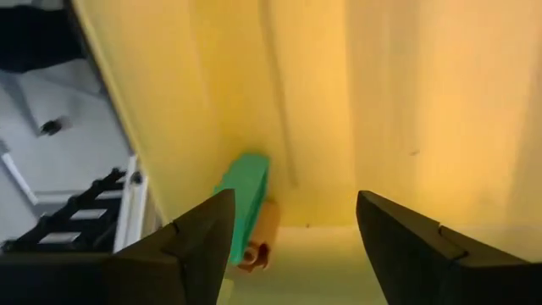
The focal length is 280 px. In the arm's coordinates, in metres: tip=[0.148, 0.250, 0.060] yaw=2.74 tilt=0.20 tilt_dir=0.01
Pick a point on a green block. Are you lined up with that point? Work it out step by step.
Green block: at (245, 203)
Where the gripper would land: (309, 135)
Offset right in the image: about -0.031 m
Offset up in the image: about -0.024 m
Image right, in the arm's axes = (cos(yaw), sin(yaw)) = (cos(2.74), sin(2.74)) = (-0.920, 0.391)
Image up, in the arm's axes = (-sin(yaw), cos(yaw)) = (-0.391, -0.920)
Move = offset right * image right + offset up * image up = -0.031 * (-0.920, 0.391) + (-0.024) * (-0.391, -0.920) = (0.038, 0.010) m
Target = tip + move = (0.148, 0.250) + (0.038, 0.010) = (0.186, 0.260) m
Distance to move = sqrt(0.038^2 + 0.010^2) = 0.039 m
Lined up (within 0.02 m)? 0.039 >= 0.02, so no
